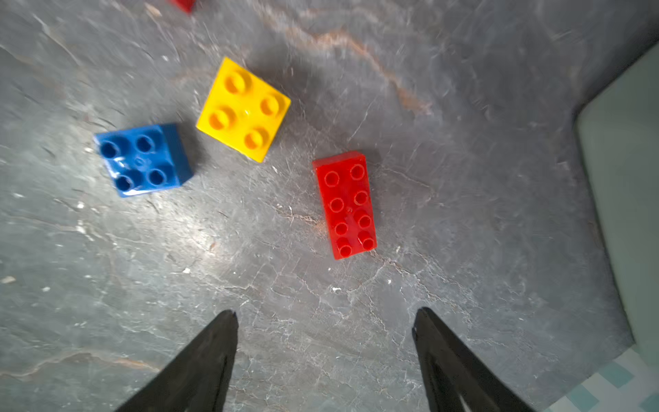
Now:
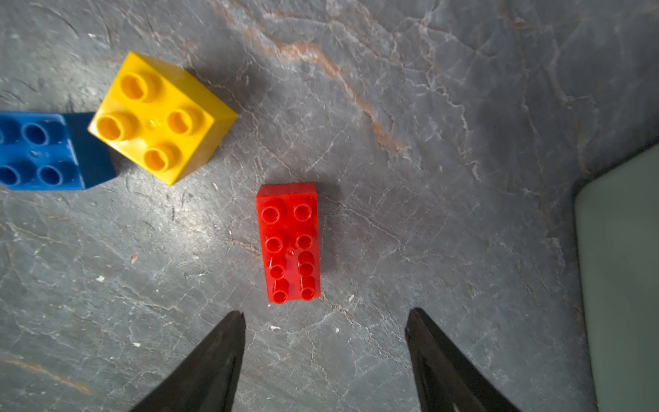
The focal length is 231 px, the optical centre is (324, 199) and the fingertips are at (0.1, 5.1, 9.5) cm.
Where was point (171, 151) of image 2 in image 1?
[260, 133]
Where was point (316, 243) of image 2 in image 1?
[369, 199]
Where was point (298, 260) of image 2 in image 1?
[357, 216]
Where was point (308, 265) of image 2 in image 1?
[366, 218]
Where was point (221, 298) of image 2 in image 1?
[288, 269]
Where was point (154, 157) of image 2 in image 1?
[249, 140]
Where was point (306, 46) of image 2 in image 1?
[336, 33]
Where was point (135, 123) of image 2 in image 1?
[233, 114]
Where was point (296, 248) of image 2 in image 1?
[354, 204]
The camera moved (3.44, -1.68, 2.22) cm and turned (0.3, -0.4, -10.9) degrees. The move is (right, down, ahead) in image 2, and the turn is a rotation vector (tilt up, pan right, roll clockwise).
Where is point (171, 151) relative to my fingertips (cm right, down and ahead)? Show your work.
Match in image 1: (260, 133)
Lens distortion: small
Corrected for the turn = (260, 133) rotated by (-0.3, 0.4, 10.9) degrees = (275, 124)
Disparity in x = 275 − 171 = 104 px
Pixels from centre = 275 − 324 = -49 px
Depth = (focal length × move right − pixels from centre × move ahead) ÷ disparity = (231 × 3.44 − (-49) × 2.22) ÷ 104 = (794.64 − (-108.78)) ÷ 104 = 903.42 ÷ 104 = 8.7 cm
Right of the camera = (x − centre x) × depth ÷ focal length = (171 − 324) × 8.7 ÷ 231 = -5.8 cm
Down from the camera = (y − centre y) × depth ÷ focal length = (151 − 199) × 8.7 ÷ 231 = -1.8 cm
From the fingertips = (right, down, depth) − fingertips = (-5.8, -1.8, 8.7) − (0.1, 5.1, 9.5) = (-5.9, -6.9, -0.8) cm
Between the fingers? no
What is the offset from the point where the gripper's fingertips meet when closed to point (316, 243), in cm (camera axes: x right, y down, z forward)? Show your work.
Match in image 1: (369, 199)
Lens distortion: small
Corrected for the turn = (369, 199) rotated by (-0.3, 0.4, 10.9) degrees = (370, 209)
Disparity in x = 370 − 316 = 54 px
Pixels from centre = 370 − 324 = 46 px
Depth = (focal length × move right − pixels from centre × move ahead) ÷ disparity = (231 × 3.44 − 46 × 2.22) ÷ 54 = (794.64 − 102.12) ÷ 54 = 692.52 ÷ 54 = 12.8 cm
Right of the camera = (x − centre x) × depth ÷ focal length = (316 − 324) × 12.8 ÷ 231 = -0.4 cm
Down from the camera = (y − centre y) × depth ÷ focal length = (243 − 199) × 12.8 ÷ 231 = 2.4 cm
From the fingertips = (right, down, depth) − fingertips = (-0.4, 2.4, 12.8) − (0.1, 5.1, 9.5) = (-0.5, -2.7, 3.3) cm
Between the fingers? no
